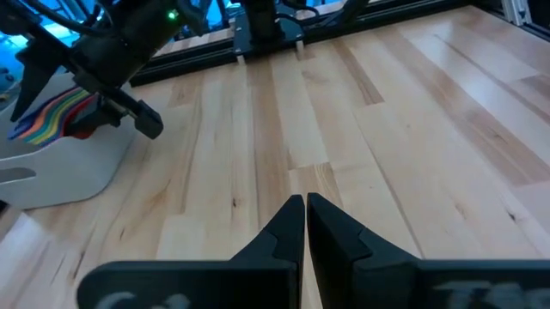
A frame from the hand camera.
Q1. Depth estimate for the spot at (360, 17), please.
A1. 0.491 meters

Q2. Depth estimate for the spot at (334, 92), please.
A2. 0.377 meters

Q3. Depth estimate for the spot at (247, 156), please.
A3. 0.320 meters

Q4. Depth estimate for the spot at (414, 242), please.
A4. 0.213 meters

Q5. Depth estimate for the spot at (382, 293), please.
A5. 0.045 meters

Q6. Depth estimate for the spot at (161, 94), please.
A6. 0.474 meters

